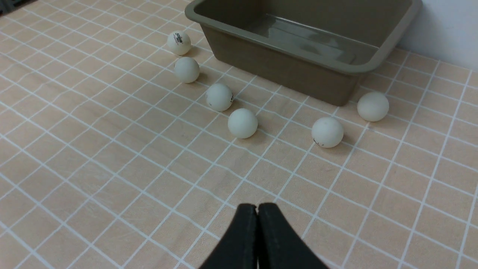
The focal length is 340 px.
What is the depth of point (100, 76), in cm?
56.9
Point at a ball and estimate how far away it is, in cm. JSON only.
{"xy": [243, 123], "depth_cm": 43.7}
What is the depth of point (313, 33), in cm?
62.0
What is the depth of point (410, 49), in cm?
57.8
